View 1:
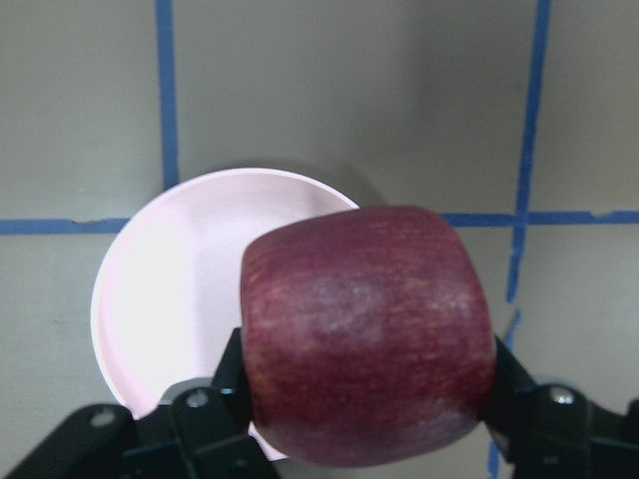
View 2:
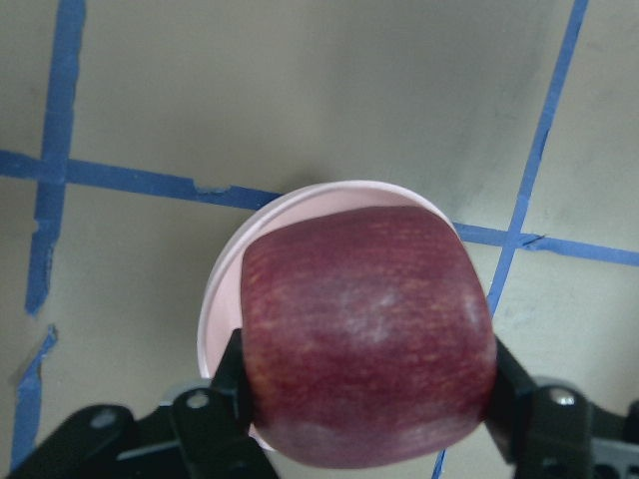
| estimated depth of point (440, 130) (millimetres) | 245 |
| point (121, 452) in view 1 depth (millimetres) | 97 |
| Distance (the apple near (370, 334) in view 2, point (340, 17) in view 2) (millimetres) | 155 |
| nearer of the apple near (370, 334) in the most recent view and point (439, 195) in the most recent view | apple near (370, 334) in the most recent view |
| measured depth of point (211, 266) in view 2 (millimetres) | 220 |
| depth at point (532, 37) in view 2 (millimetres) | 251 |
